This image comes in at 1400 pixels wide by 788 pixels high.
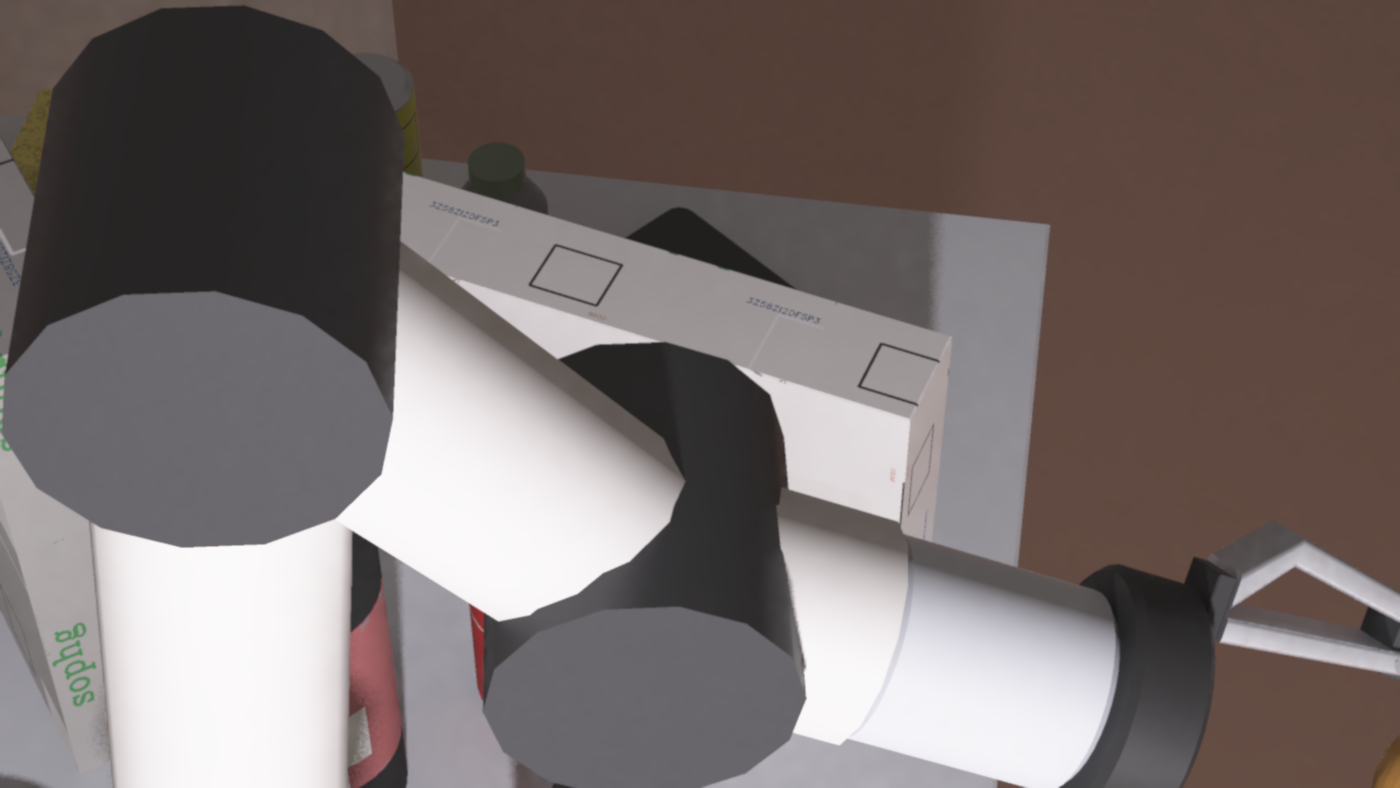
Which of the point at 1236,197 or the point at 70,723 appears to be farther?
the point at 1236,197

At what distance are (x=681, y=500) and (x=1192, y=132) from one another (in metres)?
2.106

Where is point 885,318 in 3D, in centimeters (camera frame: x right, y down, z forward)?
(8.4, -3.4, 126.6)

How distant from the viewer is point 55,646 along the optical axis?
4.126ft

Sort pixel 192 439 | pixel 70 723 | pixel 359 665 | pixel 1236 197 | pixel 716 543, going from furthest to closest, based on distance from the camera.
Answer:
pixel 1236 197 > pixel 70 723 > pixel 359 665 > pixel 716 543 > pixel 192 439

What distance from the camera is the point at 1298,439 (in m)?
2.521

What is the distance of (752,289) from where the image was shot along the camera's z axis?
1.278 metres

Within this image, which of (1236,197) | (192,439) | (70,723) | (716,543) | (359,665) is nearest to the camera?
(192,439)

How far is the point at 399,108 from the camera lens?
4.769ft

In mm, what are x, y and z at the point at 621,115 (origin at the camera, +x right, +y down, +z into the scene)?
(-79, -281, 2812)

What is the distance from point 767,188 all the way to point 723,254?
119.4cm

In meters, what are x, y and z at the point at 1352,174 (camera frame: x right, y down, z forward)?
(0.645, -0.217, 2.755)

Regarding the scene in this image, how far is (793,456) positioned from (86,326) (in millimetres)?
680

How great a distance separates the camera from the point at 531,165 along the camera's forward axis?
2762mm

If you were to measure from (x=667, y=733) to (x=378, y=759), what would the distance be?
20.13 inches

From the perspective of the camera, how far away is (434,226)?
4.282 ft

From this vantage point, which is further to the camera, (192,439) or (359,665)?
(359,665)

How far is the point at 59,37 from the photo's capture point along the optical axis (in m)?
2.491

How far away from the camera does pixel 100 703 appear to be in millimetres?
1300

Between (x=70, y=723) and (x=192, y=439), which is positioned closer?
(x=192, y=439)

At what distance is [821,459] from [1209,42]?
5.690ft

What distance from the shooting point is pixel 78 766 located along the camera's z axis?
52.11 inches

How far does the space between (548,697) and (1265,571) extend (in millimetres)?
221
